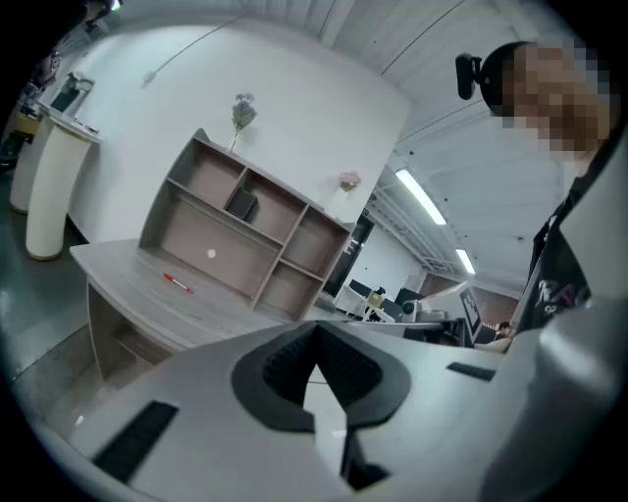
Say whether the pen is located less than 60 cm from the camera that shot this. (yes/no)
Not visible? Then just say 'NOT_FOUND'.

Yes.

